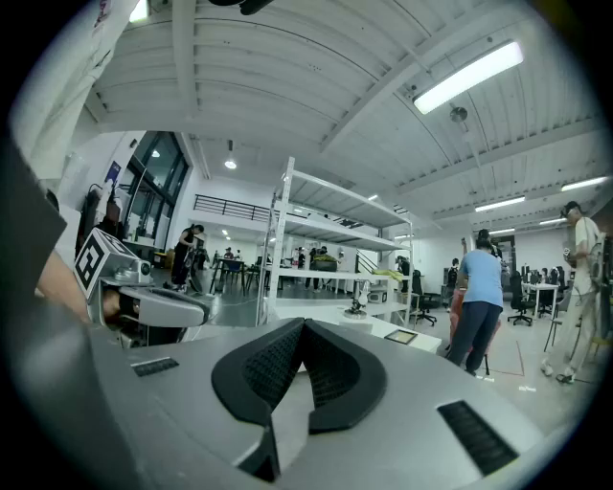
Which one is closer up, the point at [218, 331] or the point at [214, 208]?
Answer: The point at [218, 331]
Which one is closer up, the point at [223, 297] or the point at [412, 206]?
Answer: The point at [223, 297]
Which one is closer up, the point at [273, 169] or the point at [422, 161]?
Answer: The point at [422, 161]
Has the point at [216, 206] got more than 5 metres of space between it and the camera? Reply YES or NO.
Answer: YES
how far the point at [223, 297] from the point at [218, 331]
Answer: 1.30 metres
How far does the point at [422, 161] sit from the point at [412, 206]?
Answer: 1.45 metres
